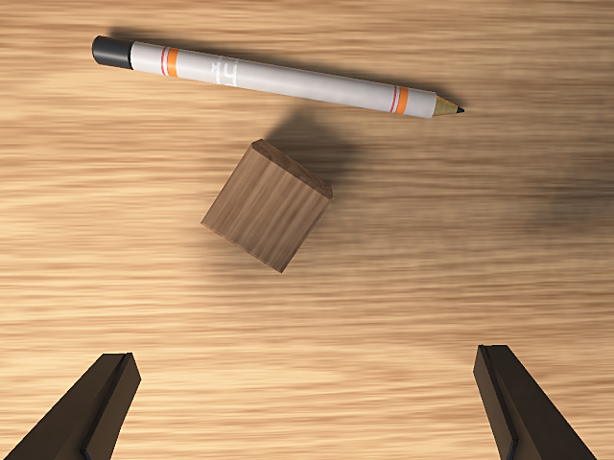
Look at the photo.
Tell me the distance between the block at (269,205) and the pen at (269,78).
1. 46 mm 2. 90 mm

1.

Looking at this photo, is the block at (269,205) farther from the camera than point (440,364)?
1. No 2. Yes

1.

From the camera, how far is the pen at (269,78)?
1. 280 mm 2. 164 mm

2.

